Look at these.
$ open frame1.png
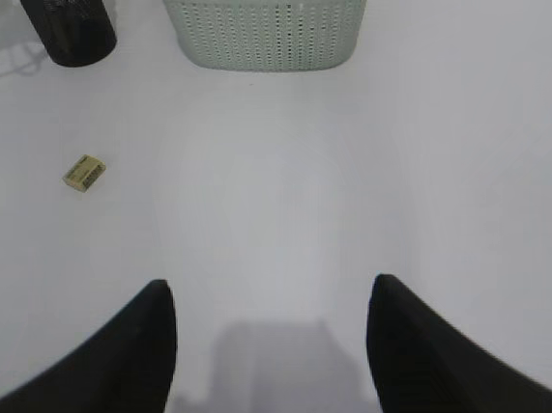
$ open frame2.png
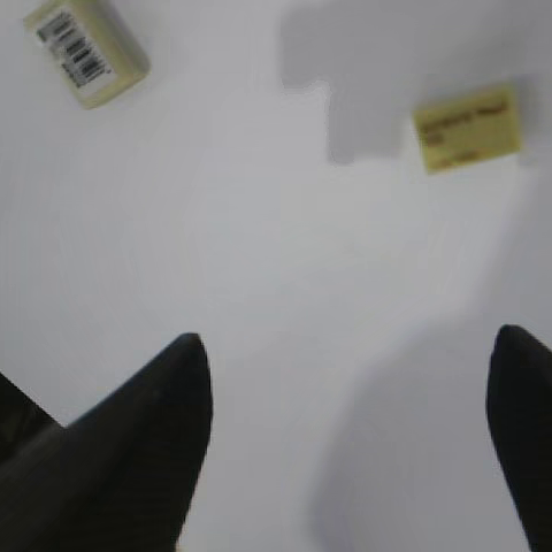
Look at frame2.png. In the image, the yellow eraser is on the right.
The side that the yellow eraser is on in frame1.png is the left.
